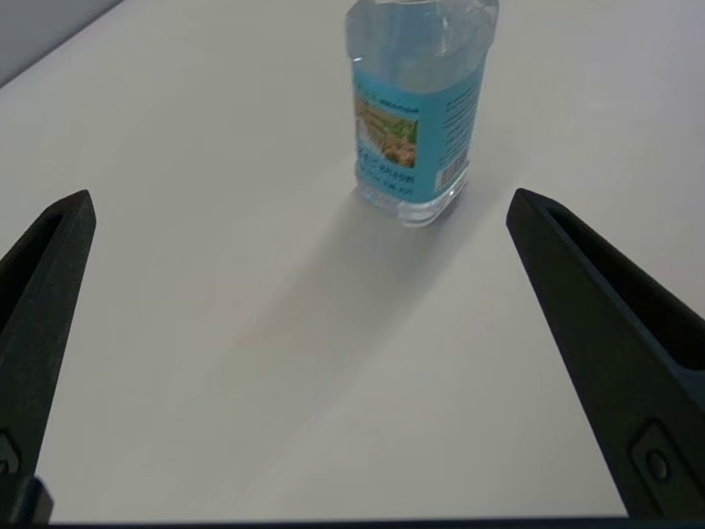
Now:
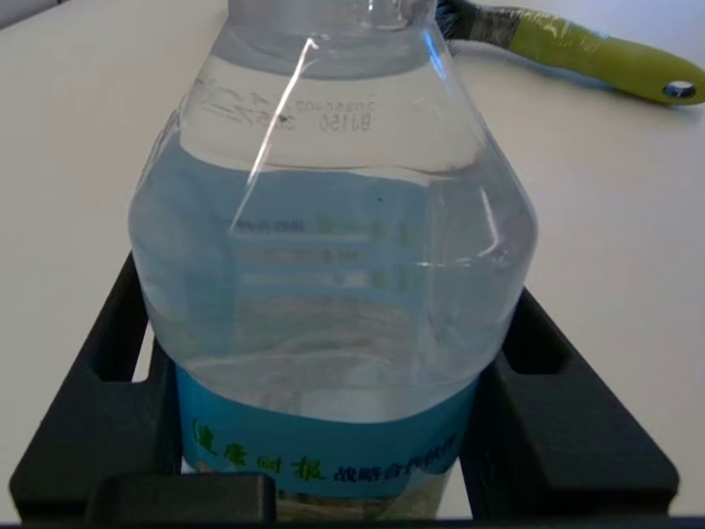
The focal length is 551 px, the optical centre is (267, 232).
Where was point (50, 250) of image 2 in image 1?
[240, 79]
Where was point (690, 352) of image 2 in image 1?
[620, 92]
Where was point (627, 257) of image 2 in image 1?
[594, 46]
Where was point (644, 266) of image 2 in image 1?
[604, 49]
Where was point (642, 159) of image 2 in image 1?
out of view
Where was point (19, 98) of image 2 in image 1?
[202, 2]
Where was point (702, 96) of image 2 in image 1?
out of view
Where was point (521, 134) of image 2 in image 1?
out of view
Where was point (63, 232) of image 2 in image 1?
[245, 70]
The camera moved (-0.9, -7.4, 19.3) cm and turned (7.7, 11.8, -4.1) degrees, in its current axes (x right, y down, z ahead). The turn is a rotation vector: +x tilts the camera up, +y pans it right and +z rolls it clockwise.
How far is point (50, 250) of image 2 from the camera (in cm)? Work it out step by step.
Match in image 1: (240, 79)
Lens distortion: small
Without the rotation = (240, 79) rotated by (-7.7, -11.8, 4.1) degrees = (134, 148)
Shift in y = 148 − 250 = -102 px
Pixels from centre = 148 − 232 = -84 px
Depth = (focal length × move down − pixels from centre × move ahead) ÷ shift = (551 × (-7.4) − (-84) × 19.3) ÷ (-102) = (-4077.4 − (-1621.2)) ÷ (-102) = -2456.2 ÷ (-102) = 24.1 cm
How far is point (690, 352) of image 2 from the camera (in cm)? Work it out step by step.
Match in image 1: (620, 92)
Lens distortion: small
Without the rotation = (620, 92) rotated by (-7.7, -11.8, 4.1) degrees = (477, 197)
Shift in x = 477 − 690 = -213 px
Pixels from centre = 477 − 267 = 210 px
Depth = (focal length × move right − pixels from centre × move ahead) ÷ shift = (551 × (-0.9) − 210 × 19.3) ÷ (-213) = (-495.9 − 4053) ÷ (-213) = -4548.9 ÷ (-213) = 21.4 cm
